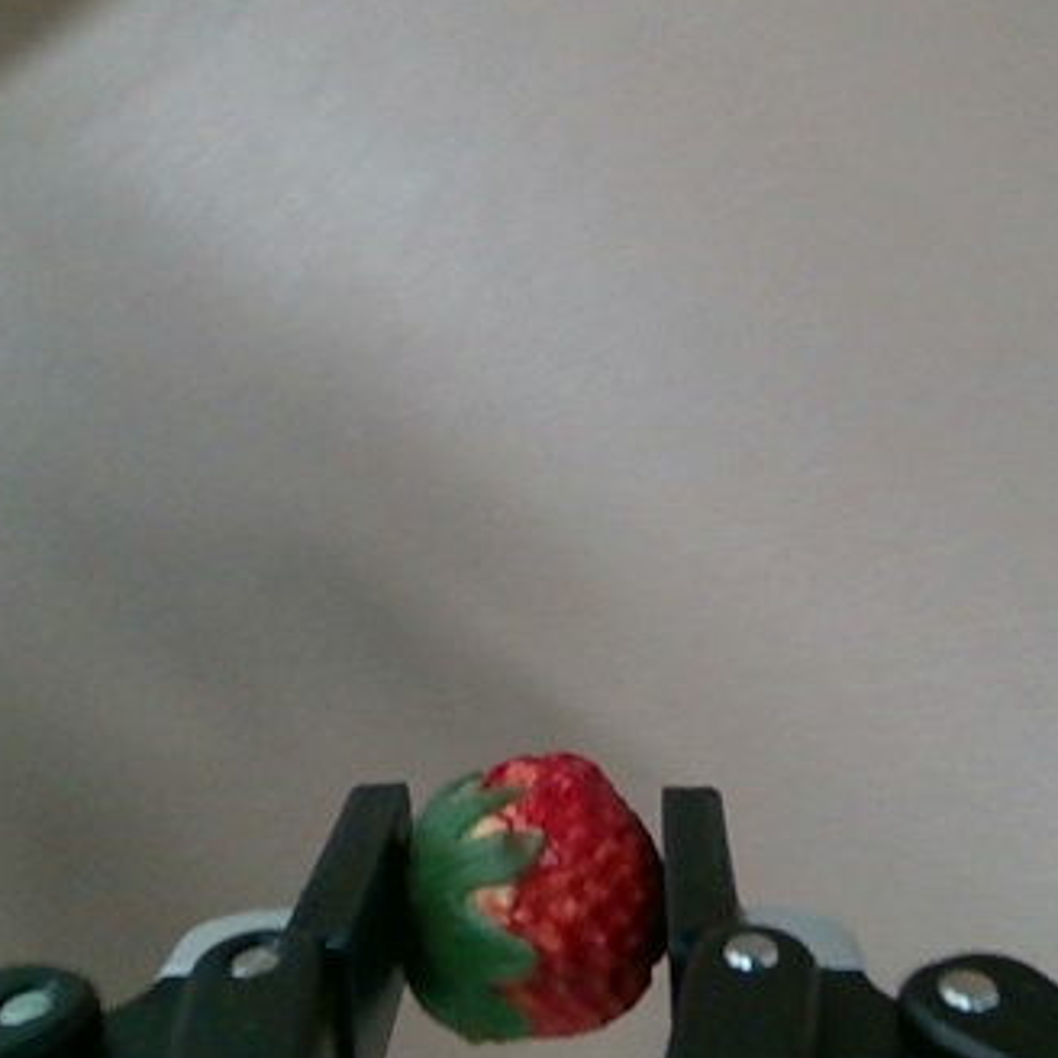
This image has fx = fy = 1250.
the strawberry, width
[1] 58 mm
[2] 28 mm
2
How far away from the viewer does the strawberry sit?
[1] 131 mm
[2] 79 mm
1
